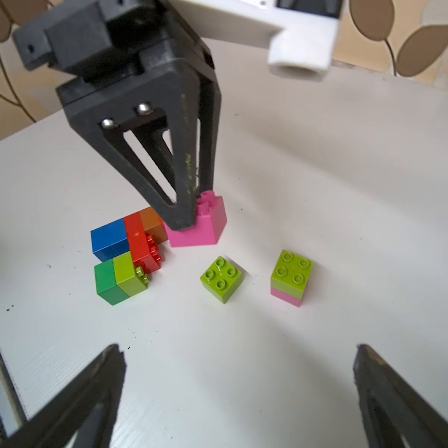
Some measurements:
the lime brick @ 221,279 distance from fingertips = 16 cm
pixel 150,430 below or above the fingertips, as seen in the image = below
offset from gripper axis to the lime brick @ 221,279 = 2 cm to the left, then 8 cm down
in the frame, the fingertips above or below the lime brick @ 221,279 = below
